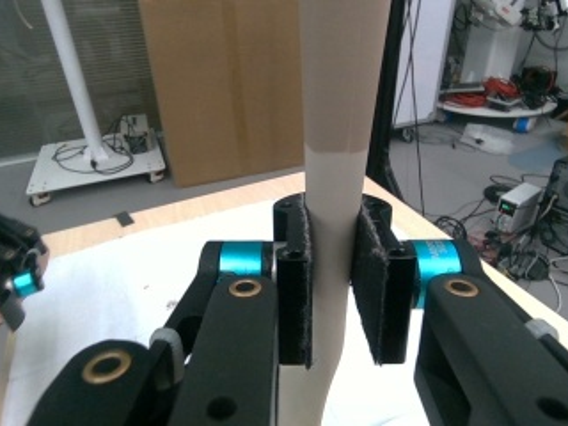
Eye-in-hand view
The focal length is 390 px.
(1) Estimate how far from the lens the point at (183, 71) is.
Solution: 172cm
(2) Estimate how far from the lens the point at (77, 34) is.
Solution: 210cm
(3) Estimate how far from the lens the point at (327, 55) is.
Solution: 7cm
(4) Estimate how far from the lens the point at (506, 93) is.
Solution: 254cm
